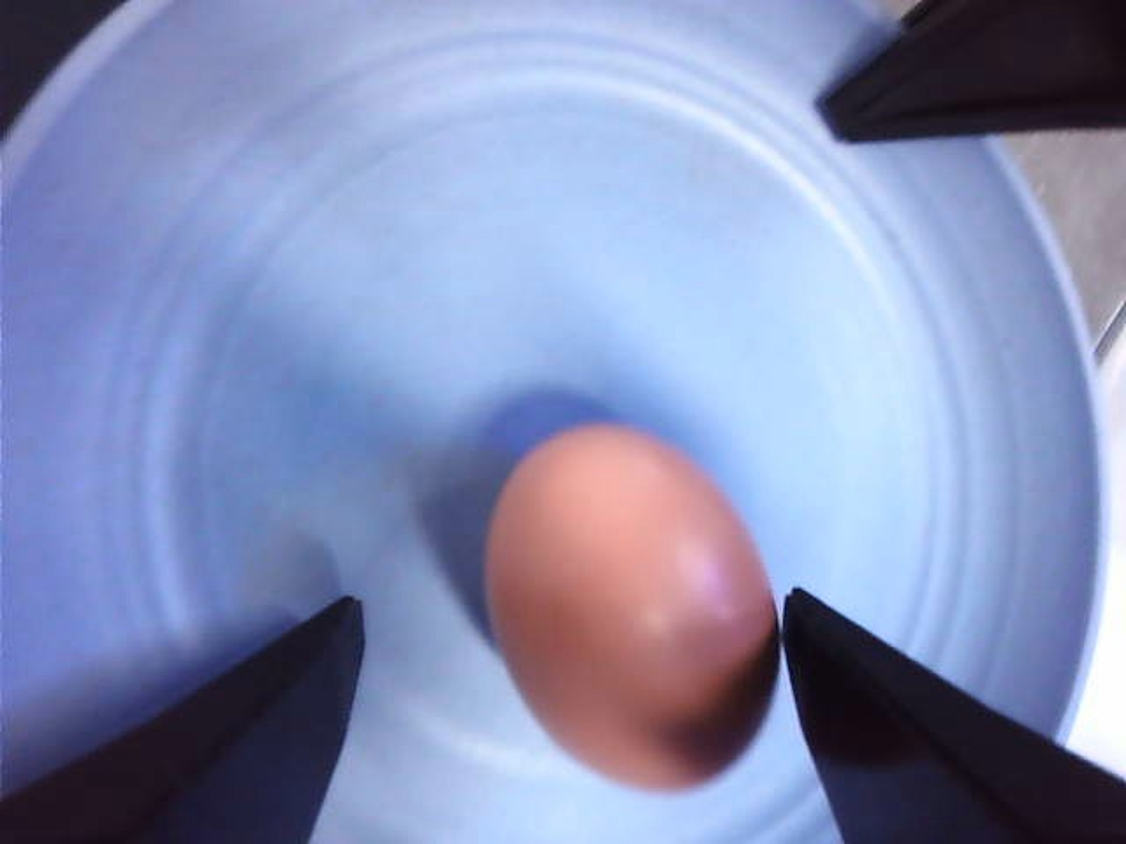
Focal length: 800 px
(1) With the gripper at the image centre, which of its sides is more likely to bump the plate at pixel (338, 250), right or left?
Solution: left
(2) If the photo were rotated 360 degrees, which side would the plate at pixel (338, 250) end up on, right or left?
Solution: left
